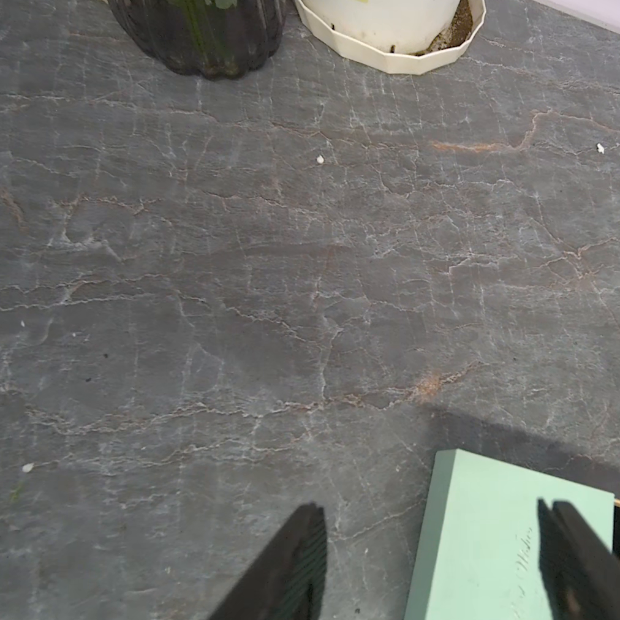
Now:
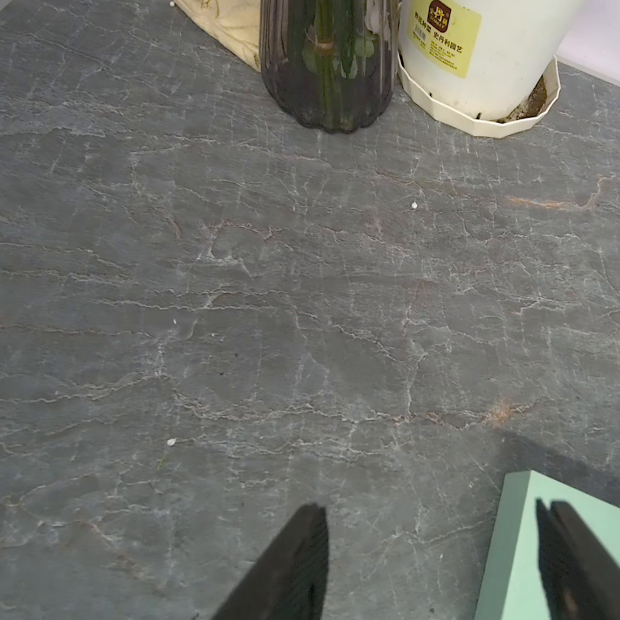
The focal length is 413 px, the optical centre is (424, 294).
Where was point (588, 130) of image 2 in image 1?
[521, 60]
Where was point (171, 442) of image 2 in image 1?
[28, 467]
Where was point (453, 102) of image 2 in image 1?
[359, 33]
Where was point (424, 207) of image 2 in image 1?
[332, 161]
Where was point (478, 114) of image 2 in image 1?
[392, 47]
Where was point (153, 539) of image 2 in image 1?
[11, 584]
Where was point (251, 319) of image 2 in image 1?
[123, 311]
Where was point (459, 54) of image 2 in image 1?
out of view
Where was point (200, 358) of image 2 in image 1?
[59, 364]
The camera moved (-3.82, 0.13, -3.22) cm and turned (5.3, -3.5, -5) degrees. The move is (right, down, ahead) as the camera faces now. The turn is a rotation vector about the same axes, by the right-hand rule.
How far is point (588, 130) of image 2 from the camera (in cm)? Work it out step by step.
Same point in image 1: (521, 60)
Lens distortion: small, but non-square pixels can throw off triangulation
Depth ≈ 40.8 cm
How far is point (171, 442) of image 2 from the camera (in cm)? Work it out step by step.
Same point in image 1: (28, 467)
Lens distortion: small, but non-square pixels can throw off triangulation
Depth ≈ 22.4 cm
